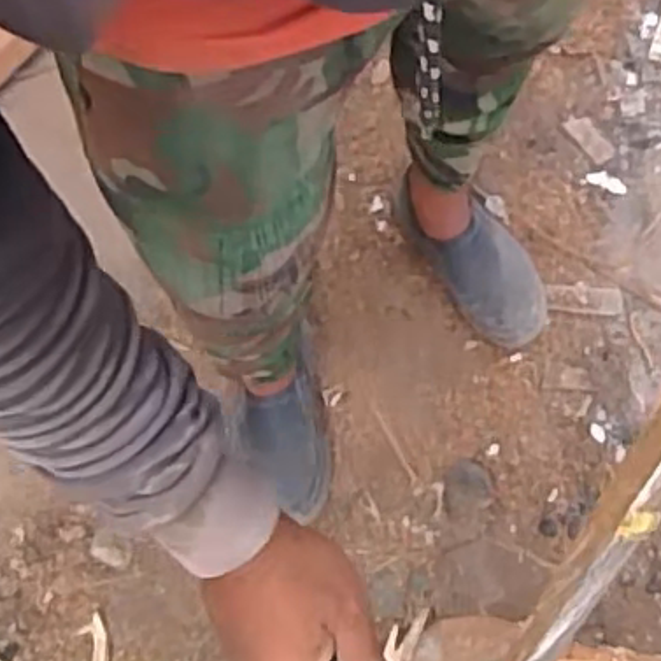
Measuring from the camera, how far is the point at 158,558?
1260mm

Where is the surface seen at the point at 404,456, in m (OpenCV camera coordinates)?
(0.095, 0.162, 1.245)

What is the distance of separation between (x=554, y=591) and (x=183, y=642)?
87.5 cm

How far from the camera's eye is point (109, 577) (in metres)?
1.258

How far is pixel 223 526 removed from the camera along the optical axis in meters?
0.510

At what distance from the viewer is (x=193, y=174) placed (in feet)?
2.149

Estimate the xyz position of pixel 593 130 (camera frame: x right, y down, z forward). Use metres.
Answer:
(0.363, -0.271, 1.370)

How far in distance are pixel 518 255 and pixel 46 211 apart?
0.894 m

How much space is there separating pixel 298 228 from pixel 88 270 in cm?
26.5

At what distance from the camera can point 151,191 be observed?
2.215ft

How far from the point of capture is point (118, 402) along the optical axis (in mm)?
483

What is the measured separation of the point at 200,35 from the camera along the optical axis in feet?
1.904

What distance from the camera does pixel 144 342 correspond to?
505 millimetres

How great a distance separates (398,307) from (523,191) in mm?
233

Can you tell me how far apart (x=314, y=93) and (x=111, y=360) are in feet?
0.791

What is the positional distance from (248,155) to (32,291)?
0.231 meters

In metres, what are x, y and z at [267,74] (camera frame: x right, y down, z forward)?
(-0.034, -0.148, 0.619)

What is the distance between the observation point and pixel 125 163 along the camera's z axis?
66.5 centimetres
